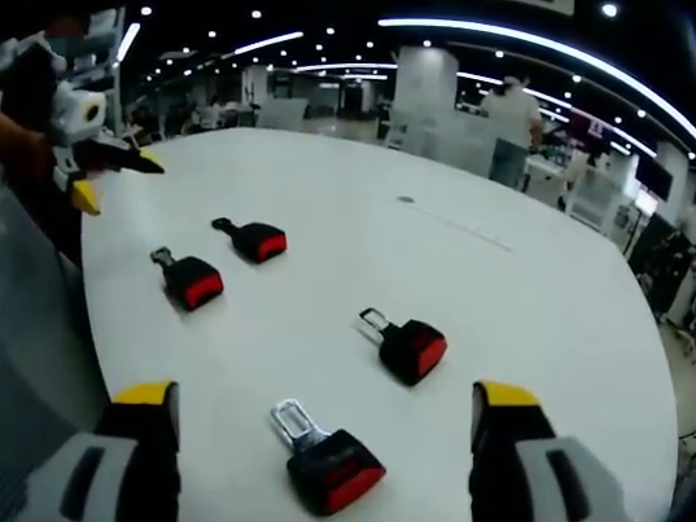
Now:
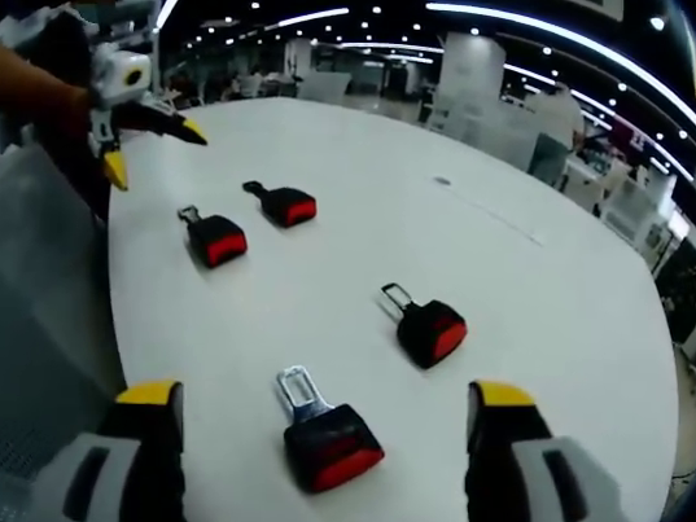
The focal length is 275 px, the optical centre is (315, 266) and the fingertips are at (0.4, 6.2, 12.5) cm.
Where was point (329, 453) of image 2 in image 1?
[333, 477]
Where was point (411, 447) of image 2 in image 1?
[408, 462]
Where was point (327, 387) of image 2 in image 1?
[319, 416]
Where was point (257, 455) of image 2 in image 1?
[263, 487]
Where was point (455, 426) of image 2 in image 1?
[448, 437]
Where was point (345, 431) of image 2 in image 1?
[345, 455]
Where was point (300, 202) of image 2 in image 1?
[270, 237]
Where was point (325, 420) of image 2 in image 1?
[324, 447]
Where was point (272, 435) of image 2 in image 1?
[275, 467]
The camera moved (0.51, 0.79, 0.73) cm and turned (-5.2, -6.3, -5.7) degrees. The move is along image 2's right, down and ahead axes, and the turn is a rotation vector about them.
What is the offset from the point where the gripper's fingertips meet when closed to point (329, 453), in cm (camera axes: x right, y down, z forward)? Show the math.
Match in image 1: (333, 477)
Lens distortion: too large to triangulate
Depth by eye ~ 12.3 cm
Right of the camera ~ 0.7 cm
Down from the camera ~ 10.1 cm
From the fingertips = (right, down, depth) - fingertips = (0.7, 10.1, 12.3) - (0.4, 6.2, 12.5) = (0.3, 3.9, -0.2) cm
Between the fingers? no
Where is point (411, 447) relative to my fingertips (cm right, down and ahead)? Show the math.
Match in image 1: (408, 462)
Lens distortion: too large to triangulate
Depth by eye ~ 14.7 cm
Right of the camera ~ 6.4 cm
Down from the camera ~ 12.1 cm
From the fingertips = (right, down, depth) - fingertips = (6.4, 12.1, 14.7) - (0.4, 6.2, 12.5) = (6.0, 5.9, 2.2) cm
Between the fingers? no
